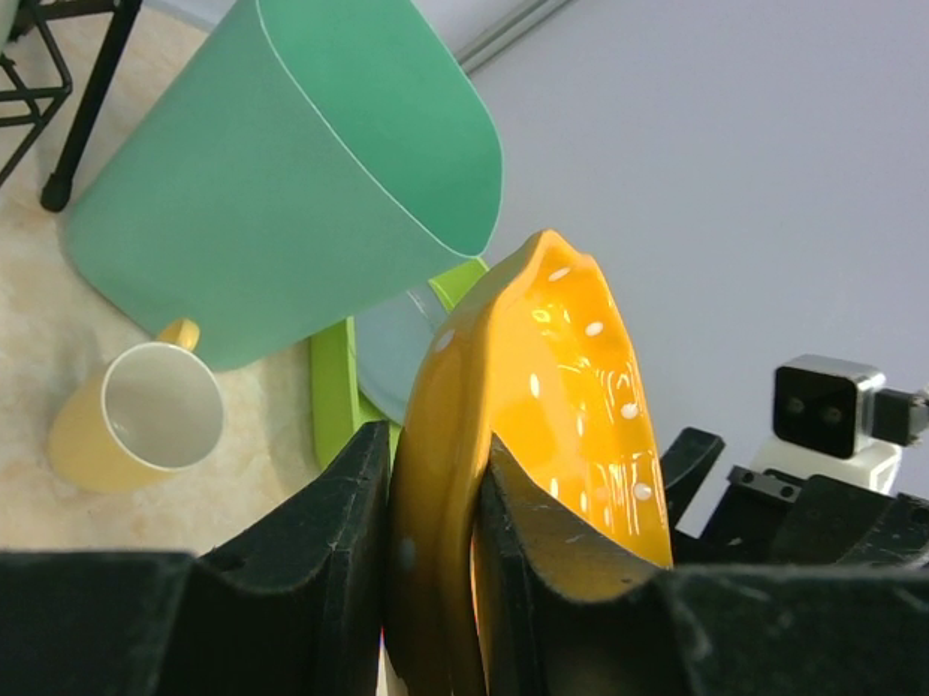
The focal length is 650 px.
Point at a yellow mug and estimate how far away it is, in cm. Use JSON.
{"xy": [138, 427], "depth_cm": 45.3}
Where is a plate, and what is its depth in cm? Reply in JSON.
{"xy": [530, 377], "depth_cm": 20.6}
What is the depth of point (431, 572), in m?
0.118
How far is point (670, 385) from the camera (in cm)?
81.5
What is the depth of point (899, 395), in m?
0.290
